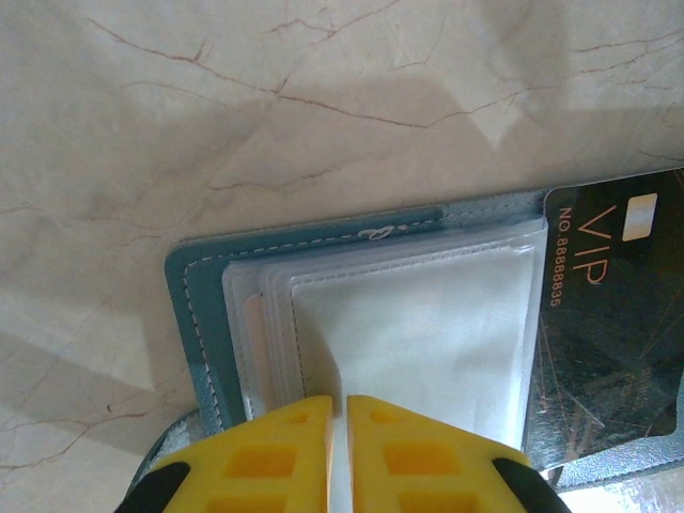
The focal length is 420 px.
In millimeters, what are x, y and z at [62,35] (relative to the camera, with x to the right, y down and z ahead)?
(-43, -35, 65)

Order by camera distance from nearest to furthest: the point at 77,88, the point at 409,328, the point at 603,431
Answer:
the point at 77,88 → the point at 409,328 → the point at 603,431

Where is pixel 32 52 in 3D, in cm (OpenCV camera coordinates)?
(-4.7, -3.2, 6.5)

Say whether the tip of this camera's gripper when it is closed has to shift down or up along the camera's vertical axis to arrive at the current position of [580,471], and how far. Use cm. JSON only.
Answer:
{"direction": "down", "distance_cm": 3.2}

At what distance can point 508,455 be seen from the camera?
0.208ft

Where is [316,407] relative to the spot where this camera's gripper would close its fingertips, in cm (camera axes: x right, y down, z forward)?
(-0.4, -0.6, -1.1)

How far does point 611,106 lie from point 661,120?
0.051 ft

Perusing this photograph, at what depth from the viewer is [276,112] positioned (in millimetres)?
77

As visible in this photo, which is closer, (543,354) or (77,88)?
(77,88)

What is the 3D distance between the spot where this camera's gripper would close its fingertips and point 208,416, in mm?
29

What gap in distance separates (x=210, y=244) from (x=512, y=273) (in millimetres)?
65

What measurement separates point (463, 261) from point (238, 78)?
0.184 ft

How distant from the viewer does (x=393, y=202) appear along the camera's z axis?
90mm

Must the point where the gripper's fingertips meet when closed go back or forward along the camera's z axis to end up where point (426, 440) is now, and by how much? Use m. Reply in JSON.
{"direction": "back", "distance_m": 0.023}

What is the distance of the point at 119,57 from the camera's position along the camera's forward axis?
68 millimetres

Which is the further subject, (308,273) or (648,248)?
(648,248)

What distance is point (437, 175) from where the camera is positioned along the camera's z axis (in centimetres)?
9.0

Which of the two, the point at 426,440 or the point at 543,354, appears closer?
the point at 426,440

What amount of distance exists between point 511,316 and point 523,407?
0.097ft

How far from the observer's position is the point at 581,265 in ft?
0.328

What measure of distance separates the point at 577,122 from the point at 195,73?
0.267ft

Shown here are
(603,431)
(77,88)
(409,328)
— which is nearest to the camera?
(77,88)

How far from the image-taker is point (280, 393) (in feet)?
0.296

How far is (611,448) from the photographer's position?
0.128m

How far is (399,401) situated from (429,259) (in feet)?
0.112

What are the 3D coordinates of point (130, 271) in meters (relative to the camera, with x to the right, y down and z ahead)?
(-0.040, 0.003, 0.082)

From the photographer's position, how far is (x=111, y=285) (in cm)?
8.2
